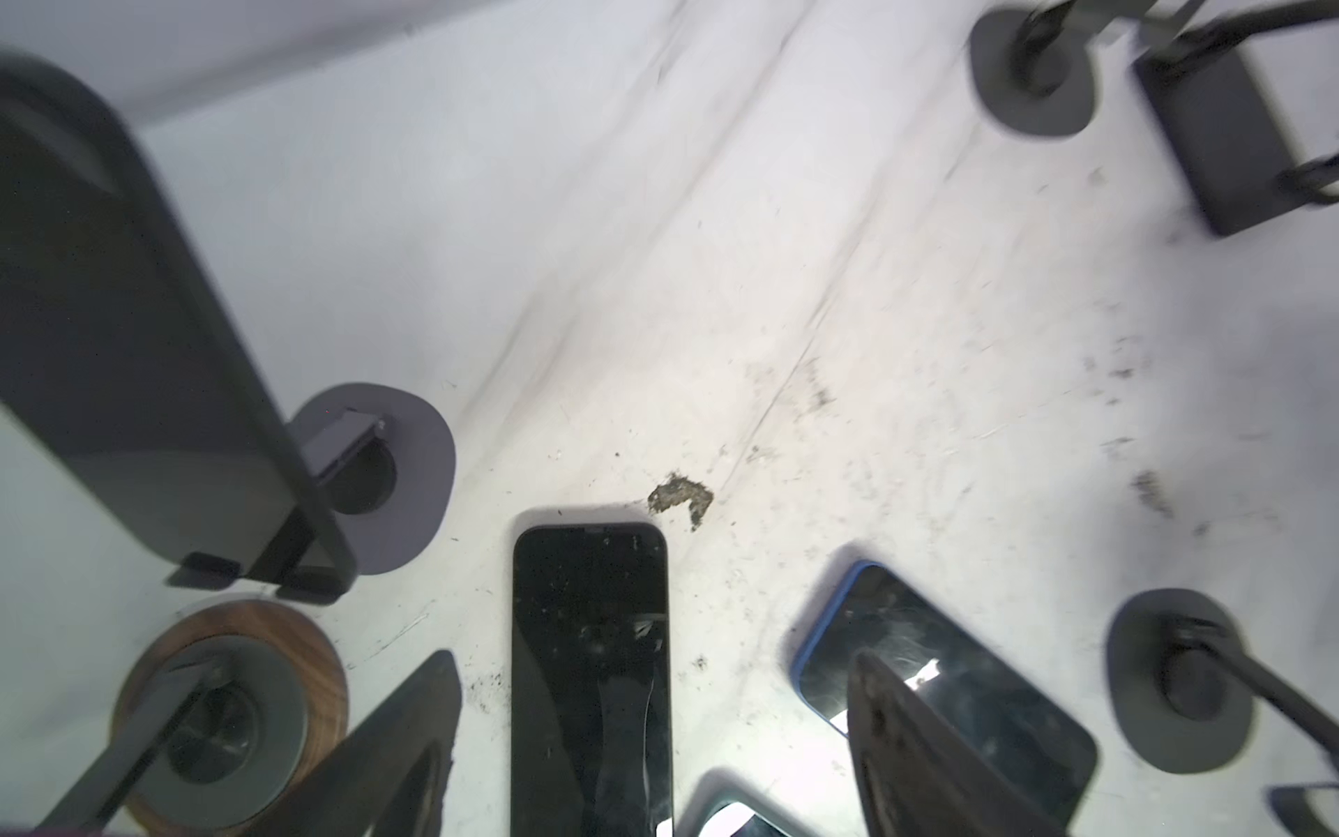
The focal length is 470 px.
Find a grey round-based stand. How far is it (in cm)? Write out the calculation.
Position in the image: (383, 486)
Endpoints: (346, 384), (426, 545)
Size in pixels = √((426 − 346)² + (545 − 384)²) = 180 px
True size ≈ 8.2 cm
Distance from the camera = focal length × true size ÷ size in pixels = 470 × 8.2 ÷ 180 = 21.4 cm
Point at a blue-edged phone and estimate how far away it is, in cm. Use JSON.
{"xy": [1020, 730], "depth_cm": 22.5}
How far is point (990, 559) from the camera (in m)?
0.24
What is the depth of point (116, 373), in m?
0.10
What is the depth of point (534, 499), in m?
0.23
